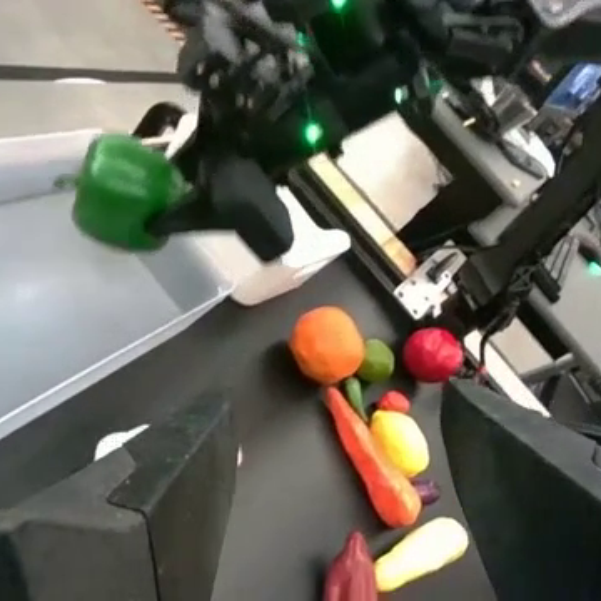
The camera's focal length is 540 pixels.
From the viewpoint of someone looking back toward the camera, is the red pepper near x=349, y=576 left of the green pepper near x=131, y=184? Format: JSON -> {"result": "yes"}
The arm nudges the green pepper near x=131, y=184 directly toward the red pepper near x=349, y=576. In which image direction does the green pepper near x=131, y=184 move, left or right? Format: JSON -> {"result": "right"}
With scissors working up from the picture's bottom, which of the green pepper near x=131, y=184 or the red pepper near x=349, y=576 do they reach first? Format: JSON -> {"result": "the red pepper"}
